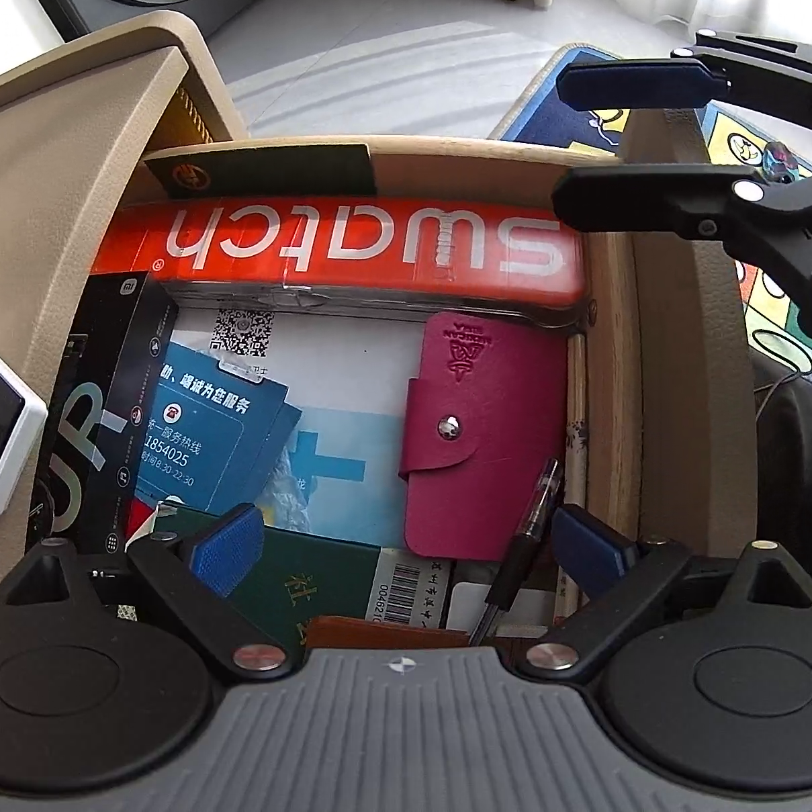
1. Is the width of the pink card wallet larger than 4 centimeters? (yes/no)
yes
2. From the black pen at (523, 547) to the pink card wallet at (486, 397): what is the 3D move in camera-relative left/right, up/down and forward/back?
left: 1.1 centimeters / up: 5.6 centimeters / forward: 2.5 centimeters
